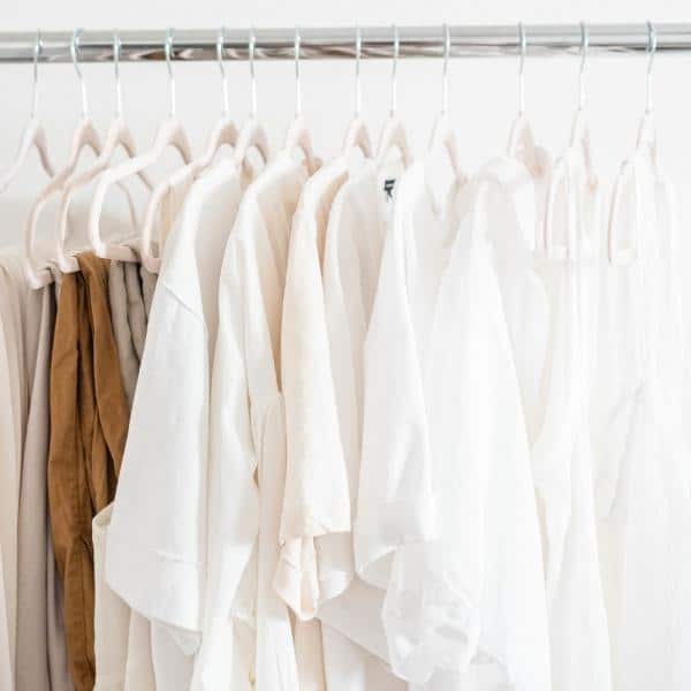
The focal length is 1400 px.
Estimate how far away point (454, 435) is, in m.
1.261
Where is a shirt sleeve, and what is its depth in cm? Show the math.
Pixel: (227, 479)
Endpoints: (220, 686), (237, 244)
Apparent size = √((237 - 220)² + (686 - 244)²) = 442 px
True size ≈ 40.0 cm
Distance = focal length · true size / apparent size = 1400 · 40.0 / 442 = 126.7 cm
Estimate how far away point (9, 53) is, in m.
1.400
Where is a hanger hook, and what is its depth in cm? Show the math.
Pixel: (650, 69)
Endpoints: (648, 112), (652, 23)
Apparent size = √((652 - 648)² + (112 - 23)²) = 89 px
True size ≈ 8.8 cm
Distance = focal length · true size / apparent size = 1400 · 8.8 / 89 = 138.4 cm
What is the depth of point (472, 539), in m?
1.250
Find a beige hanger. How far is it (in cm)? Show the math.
Pixel: (61, 176)
Endpoints: (31, 285), (80, 29)
Apparent size = √((80 - 31)² + (285 - 29)²) = 261 px
True size ≈ 25.6 cm
Distance = focal length · true size / apparent size = 1400 · 25.6 / 261 = 137.3 cm
